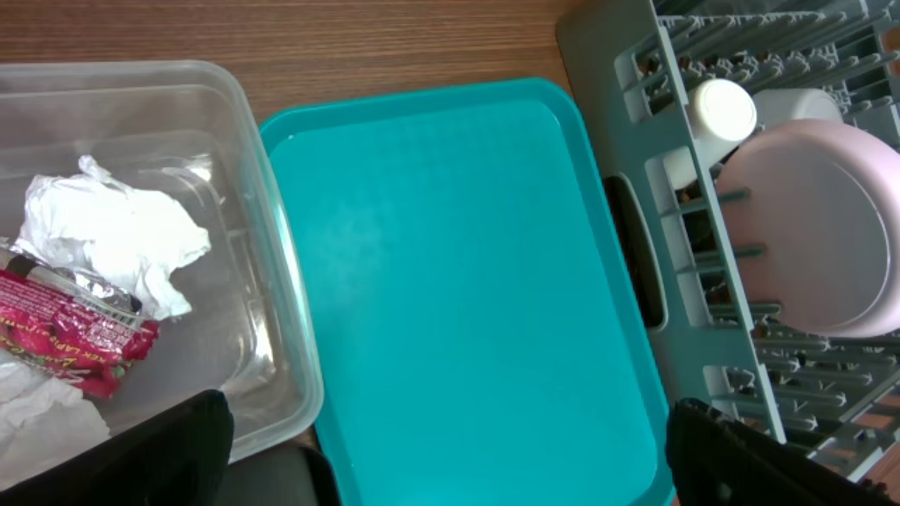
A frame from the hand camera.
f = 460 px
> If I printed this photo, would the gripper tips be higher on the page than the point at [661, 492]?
yes
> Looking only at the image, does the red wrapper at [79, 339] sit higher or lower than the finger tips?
higher
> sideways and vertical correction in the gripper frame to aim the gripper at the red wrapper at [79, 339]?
0.190 metres to the left, 0.068 metres down
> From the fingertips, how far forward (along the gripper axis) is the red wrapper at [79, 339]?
~0.117 metres
